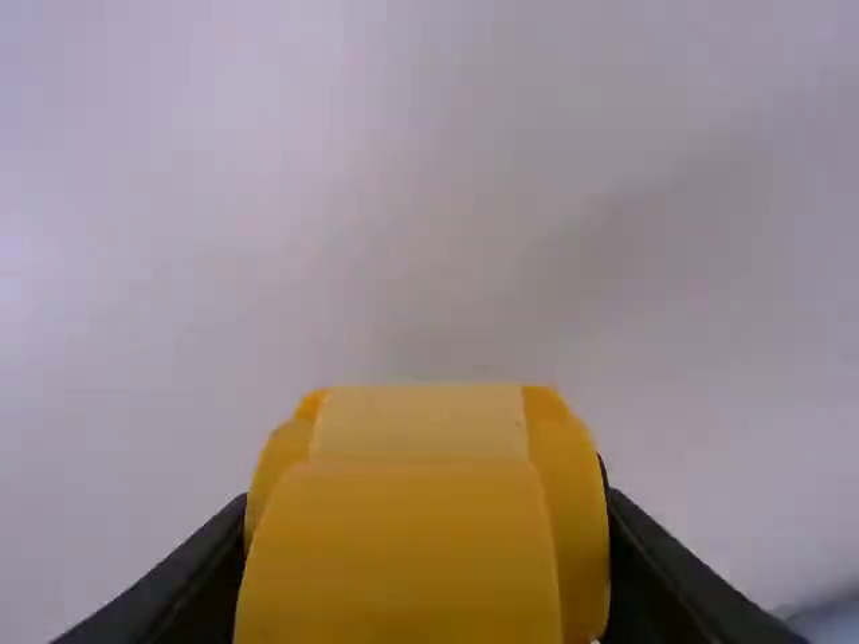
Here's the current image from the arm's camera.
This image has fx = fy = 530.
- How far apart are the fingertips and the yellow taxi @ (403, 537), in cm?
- 3.7 centimeters
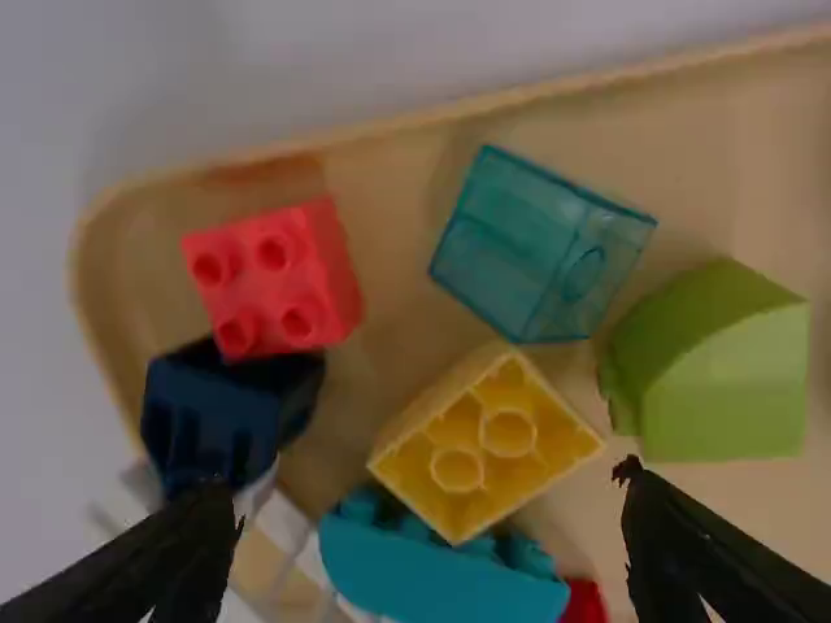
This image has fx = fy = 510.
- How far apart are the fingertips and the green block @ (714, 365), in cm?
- 6.2 centimeters
